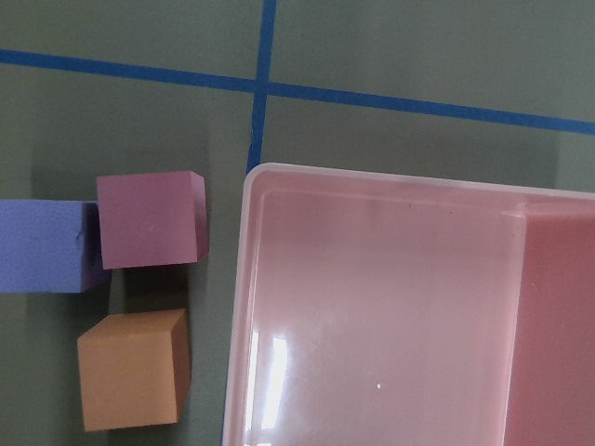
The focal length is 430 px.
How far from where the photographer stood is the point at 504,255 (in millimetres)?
357

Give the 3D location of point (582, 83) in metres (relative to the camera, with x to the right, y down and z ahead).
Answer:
(0.239, -0.116, 0.359)

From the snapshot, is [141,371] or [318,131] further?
[318,131]

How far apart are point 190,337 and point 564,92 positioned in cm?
36.9

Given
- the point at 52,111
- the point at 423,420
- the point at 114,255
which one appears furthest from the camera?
the point at 423,420

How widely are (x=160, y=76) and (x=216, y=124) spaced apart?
5.5 cm

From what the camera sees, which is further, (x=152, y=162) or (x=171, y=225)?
(x=152, y=162)

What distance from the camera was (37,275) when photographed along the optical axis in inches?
10.66

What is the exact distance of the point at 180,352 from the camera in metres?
0.31

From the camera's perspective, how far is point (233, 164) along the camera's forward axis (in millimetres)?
337

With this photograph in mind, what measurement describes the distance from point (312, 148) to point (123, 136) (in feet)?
0.48

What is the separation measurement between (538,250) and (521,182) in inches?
2.29

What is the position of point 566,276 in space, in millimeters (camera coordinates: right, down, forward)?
(198, 41, 315)

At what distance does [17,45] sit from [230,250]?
0.725 feet

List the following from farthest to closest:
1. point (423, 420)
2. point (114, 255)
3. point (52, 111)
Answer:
point (423, 420) → point (52, 111) → point (114, 255)

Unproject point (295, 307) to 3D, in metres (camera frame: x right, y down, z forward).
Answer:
(-0.002, 0.069, 0.345)

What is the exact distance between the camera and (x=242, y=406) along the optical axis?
0.34m

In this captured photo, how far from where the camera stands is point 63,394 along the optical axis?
1.094ft

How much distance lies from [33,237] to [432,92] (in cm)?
31.0

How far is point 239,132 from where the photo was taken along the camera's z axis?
33.6 centimetres

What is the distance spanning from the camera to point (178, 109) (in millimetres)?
331

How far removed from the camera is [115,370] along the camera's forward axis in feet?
0.92

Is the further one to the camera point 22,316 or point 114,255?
point 22,316
